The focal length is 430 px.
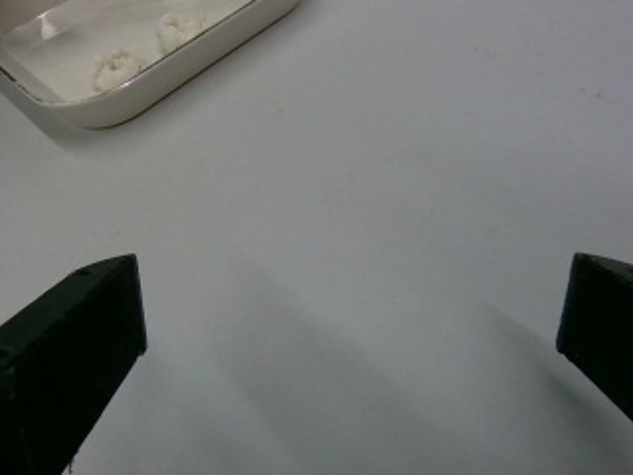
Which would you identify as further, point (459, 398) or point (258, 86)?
point (258, 86)

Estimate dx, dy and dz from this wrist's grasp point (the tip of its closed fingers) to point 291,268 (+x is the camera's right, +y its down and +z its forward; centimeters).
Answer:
(-1.4, 0.3, 1.7)

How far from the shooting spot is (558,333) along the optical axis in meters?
0.103

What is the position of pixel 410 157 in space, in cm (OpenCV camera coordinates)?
(3.2, -2.8, 14.9)

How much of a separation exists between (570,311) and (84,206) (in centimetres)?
15.6

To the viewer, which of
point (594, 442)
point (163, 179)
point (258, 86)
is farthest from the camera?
point (258, 86)

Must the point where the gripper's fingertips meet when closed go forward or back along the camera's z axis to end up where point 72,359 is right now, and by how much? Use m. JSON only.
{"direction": "back", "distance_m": 0.049}

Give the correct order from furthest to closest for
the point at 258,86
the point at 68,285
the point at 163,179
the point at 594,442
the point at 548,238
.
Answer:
the point at 258,86 → the point at 163,179 → the point at 548,238 → the point at 594,442 → the point at 68,285

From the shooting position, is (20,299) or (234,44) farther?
(234,44)

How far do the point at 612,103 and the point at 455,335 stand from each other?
108 millimetres

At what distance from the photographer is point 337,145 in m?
0.158

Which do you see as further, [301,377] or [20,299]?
[20,299]

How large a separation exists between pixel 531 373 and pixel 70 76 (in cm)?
23.1

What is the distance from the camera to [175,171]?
0.161 meters

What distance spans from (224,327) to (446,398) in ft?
0.200

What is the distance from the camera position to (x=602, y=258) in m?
0.081

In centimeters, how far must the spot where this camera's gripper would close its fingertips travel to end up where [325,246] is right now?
2.1

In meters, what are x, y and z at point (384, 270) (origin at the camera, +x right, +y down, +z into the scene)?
(0.020, 0.009, 0.125)

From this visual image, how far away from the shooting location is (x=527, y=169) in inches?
5.50

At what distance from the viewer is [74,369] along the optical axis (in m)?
0.064

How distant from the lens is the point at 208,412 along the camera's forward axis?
0.352ft

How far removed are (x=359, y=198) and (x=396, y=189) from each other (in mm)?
13

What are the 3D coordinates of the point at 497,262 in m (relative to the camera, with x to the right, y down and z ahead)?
(0.051, 0.007, 0.122)

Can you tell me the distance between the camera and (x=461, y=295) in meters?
0.117

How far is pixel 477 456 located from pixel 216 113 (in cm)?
15.1

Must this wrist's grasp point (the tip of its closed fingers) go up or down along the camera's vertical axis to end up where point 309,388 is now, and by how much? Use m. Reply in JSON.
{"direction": "down", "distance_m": 0.032}

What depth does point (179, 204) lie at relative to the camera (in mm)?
151
